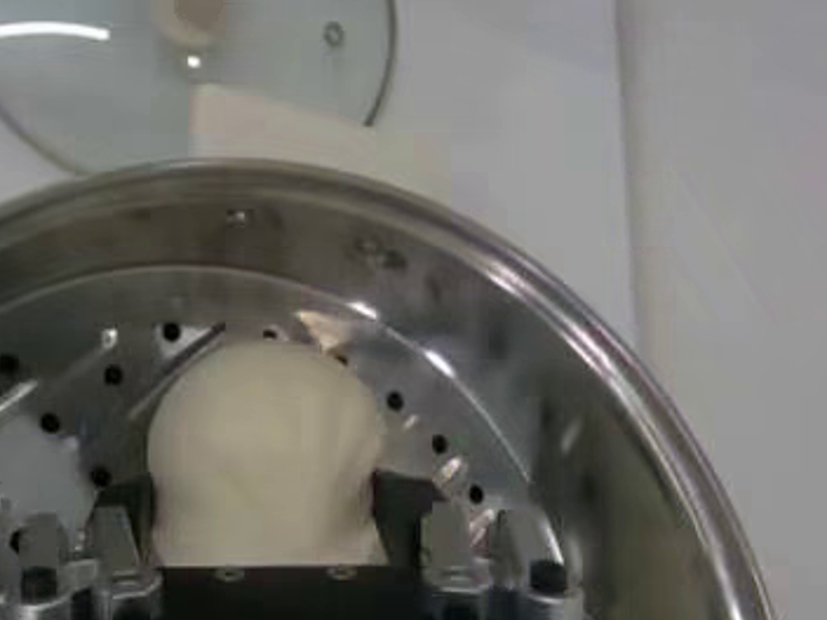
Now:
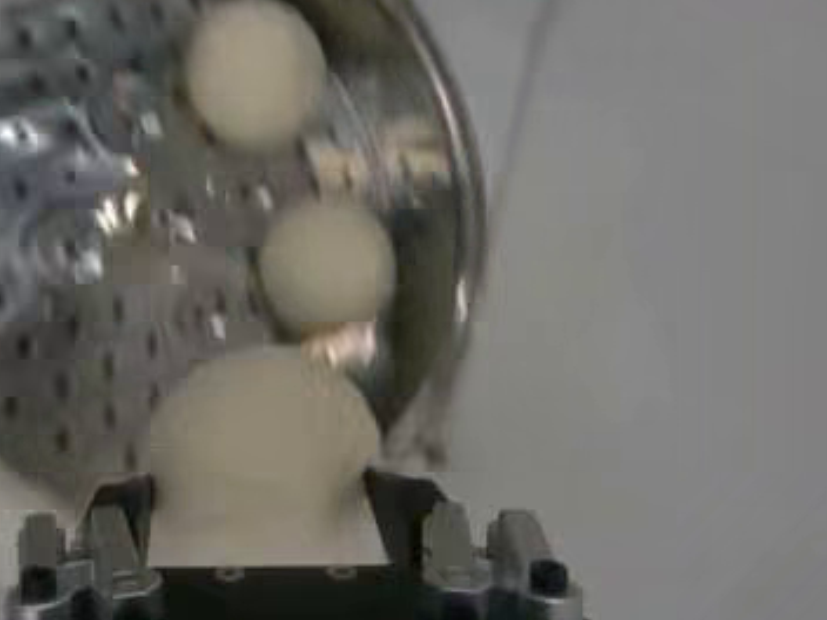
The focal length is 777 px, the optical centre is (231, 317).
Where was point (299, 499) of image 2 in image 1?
moved
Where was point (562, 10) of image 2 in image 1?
[649, 26]
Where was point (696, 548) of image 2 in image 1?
out of view
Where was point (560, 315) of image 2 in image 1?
[807, 488]
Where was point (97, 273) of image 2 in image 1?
out of view
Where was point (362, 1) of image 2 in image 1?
[438, 275]
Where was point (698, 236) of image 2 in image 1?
out of view
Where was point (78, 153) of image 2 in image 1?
out of view
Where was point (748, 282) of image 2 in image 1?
out of view
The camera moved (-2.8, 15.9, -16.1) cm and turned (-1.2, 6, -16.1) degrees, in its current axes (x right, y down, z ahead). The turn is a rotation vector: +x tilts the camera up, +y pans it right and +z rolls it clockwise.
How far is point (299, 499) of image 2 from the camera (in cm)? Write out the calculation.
Match in image 1: it moved, so can't triangulate
Depth by eye: about 22.5 cm
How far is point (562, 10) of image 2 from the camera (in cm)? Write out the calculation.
Match in image 1: (649, 26)
Lens distortion: small
Corrected for the turn = (649, 26) rotated by (1.2, -6, 16.1) degrees = (614, 134)
Parallax in y = 134 - 10 = 124 px
Pixels from centre = 134 - 317 = -183 px
Depth = (focal length * move down - pixels from centre * move ahead) / parallax = (777 * 15.9 - (-183) * (-16.1)) / 124 = (12354.3 - 2946.3) / 124 = 9408 / 124 = 75.9 cm
